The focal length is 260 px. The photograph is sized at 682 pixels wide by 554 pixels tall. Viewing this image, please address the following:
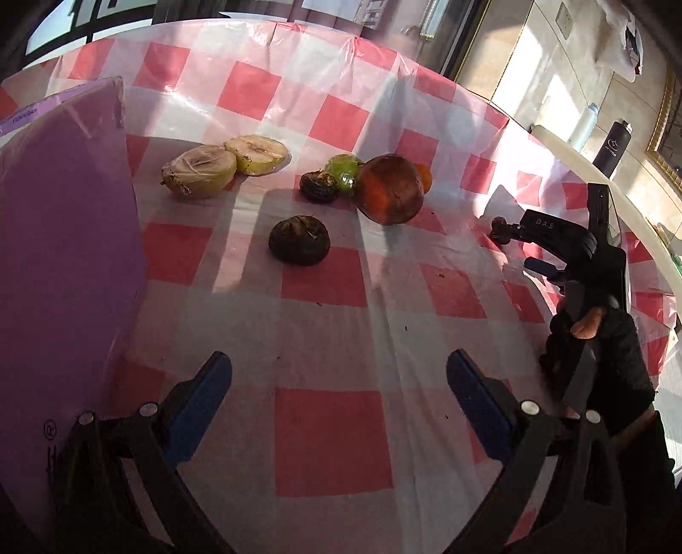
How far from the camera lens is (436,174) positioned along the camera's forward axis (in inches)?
12.62

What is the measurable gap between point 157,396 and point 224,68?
0.952 ft

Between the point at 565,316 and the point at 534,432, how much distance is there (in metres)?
0.192

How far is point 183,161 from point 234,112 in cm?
9.3

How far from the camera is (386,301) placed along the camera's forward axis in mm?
181

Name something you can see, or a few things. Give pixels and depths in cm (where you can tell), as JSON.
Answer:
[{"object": "purple box", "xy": [63, 256]}, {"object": "green fruit", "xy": [343, 171], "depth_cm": 25.0}, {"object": "large reddish-brown fruit", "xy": [389, 188], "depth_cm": 20.6}]

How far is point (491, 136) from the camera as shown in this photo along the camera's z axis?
0.946 feet

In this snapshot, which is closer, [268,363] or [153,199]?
[268,363]

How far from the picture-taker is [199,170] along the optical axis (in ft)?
0.575

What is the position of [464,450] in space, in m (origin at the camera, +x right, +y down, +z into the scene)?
(0.074, 0.101, 0.120)

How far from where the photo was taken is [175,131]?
0.205 metres

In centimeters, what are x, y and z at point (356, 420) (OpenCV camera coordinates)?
(0.8, 7.1, 12.1)

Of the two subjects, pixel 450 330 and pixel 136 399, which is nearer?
pixel 136 399

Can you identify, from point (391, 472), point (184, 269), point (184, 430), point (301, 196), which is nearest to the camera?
point (184, 430)

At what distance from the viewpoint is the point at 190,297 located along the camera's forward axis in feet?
0.453

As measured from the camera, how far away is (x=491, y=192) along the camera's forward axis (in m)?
0.339

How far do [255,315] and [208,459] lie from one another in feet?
0.275

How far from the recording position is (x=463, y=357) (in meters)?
0.095
